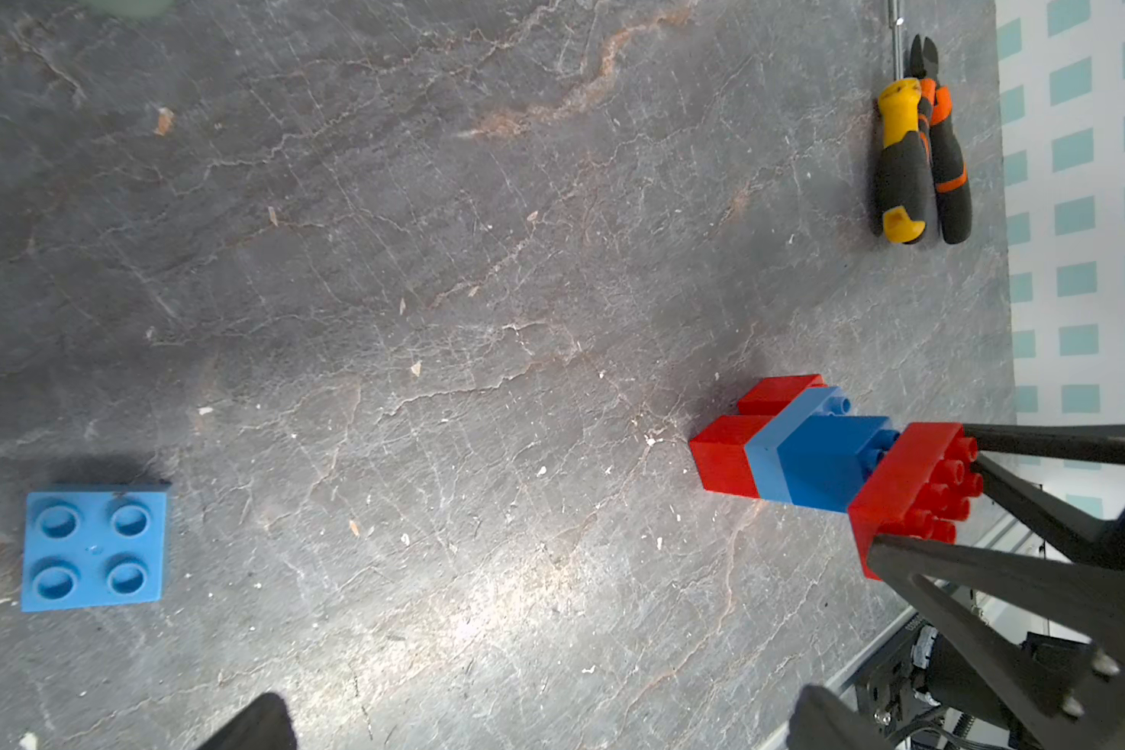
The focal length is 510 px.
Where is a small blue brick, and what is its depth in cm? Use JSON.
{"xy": [96, 528], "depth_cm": 15.0}
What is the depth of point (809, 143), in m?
0.355
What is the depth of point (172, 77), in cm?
17.0
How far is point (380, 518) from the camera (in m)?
0.211
